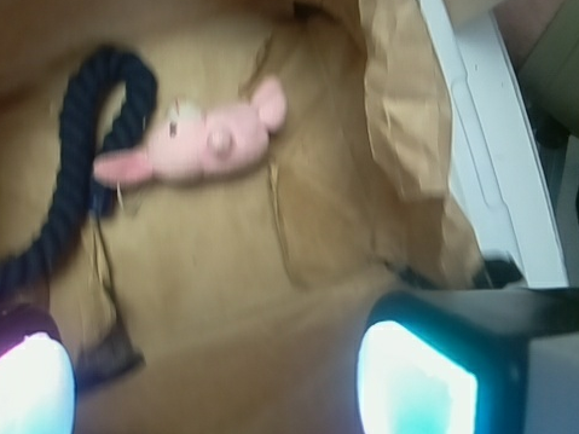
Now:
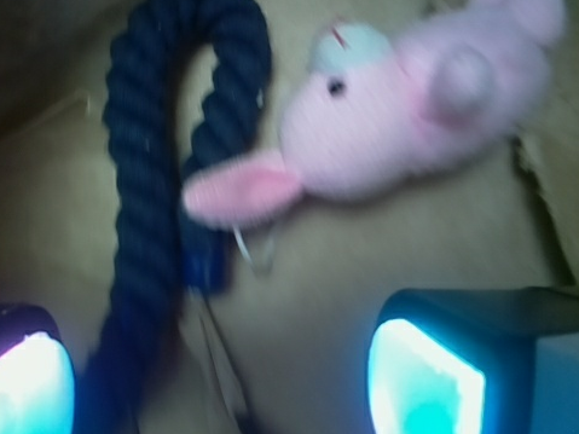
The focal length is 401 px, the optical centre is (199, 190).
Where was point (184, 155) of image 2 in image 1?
[99, 144]
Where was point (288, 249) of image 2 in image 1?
[147, 204]
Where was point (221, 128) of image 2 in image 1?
[120, 135]
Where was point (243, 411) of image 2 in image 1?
[108, 284]
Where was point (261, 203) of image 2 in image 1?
[131, 177]
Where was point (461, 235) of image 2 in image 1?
[235, 210]
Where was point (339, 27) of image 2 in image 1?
[179, 100]
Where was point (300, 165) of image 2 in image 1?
[153, 162]
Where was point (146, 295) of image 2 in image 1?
[67, 213]
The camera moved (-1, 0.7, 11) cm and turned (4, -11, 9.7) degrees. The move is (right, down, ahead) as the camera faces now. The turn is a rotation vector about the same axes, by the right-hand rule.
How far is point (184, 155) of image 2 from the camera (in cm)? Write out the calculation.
Match in image 1: (99, 144)
Lens distortion: small
Corrected for the turn = (99, 144) rotated by (-4, 11, -9.7) degrees = (174, 184)
Shift in y = 184 - 155 = 29 px
Pixels from centre = 184 - 190 = -6 px
Depth = (focal length * move down - pixels from centre * move ahead) / shift = (401 * 0.7 - (-6) * 11) / 29 = (280.7 - (-66)) / 29 = 346.7 / 29 = 12.0 cm
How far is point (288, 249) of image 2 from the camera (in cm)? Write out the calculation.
Match in image 1: (147, 204)
Lens distortion: small
Corrected for the turn = (147, 204) rotated by (-4, 11, -9.7) degrees = (229, 234)
Shift in x = 229 - 288 = -59 px
Pixels from centre = 229 - 199 = 30 px
Depth = (focal length * move right - pixels from centre * move ahead) / shift = (401 * (-1) - 30 * 11) / (-59) = (-401 - 330) / (-59) = -731 / (-59) = 12.4 cm
